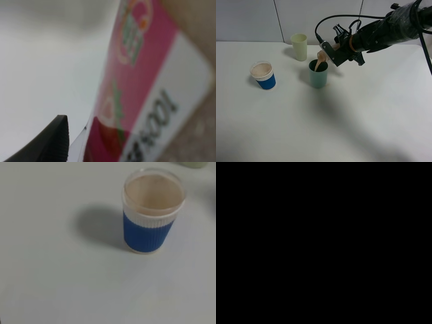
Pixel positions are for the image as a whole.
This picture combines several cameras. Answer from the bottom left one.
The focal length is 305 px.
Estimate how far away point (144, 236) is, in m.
0.242
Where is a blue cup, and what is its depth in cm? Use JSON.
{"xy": [148, 215], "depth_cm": 21.9}
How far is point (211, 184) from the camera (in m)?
0.312
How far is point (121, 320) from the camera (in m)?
0.233
